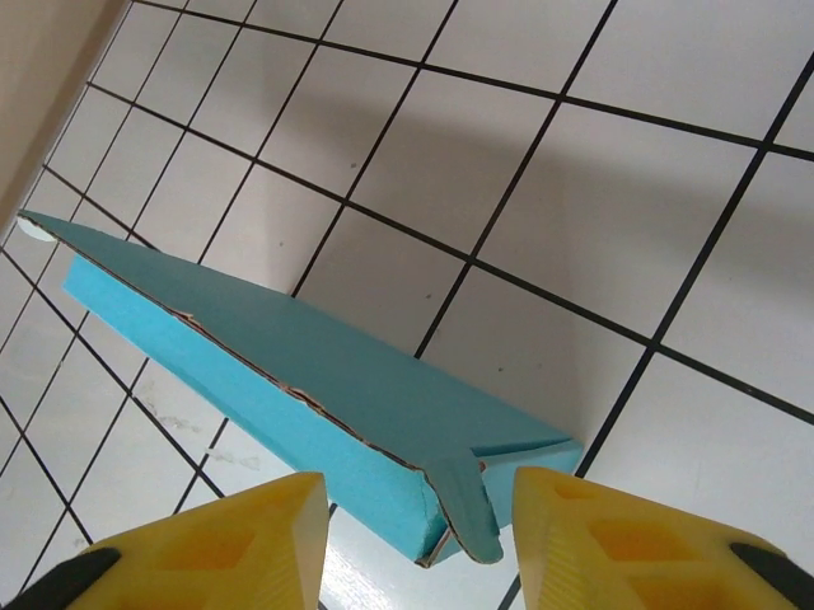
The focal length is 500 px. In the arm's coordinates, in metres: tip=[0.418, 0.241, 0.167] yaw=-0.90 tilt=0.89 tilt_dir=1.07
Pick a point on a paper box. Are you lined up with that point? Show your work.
Paper box: pixel (420, 454)
Going straight down, the gripper lands at: (447, 493)
Gap right in the image ≈ -0.007 m
Gap up in the image ≈ 0.008 m
Image right, in the arm's axes = (cos(yaw), sin(yaw)) = (cos(-0.90), sin(-0.90)) = (0.622, -0.783)
Image up, in the arm's axes = (-sin(yaw), cos(yaw)) = (0.783, 0.622)
Move = gap right * image right + gap up * image up = -0.007 * (0.622, -0.783) + 0.008 * (0.783, 0.622) = (0.002, 0.010) m
New position = tip + move = (0.418, 0.241) + (0.002, 0.010) = (0.420, 0.251) m
Distance to move = sqrt(0.002^2 + 0.010^2) = 0.010 m
Lined up (within 0.02 m)? 0.010 < 0.02, so yes
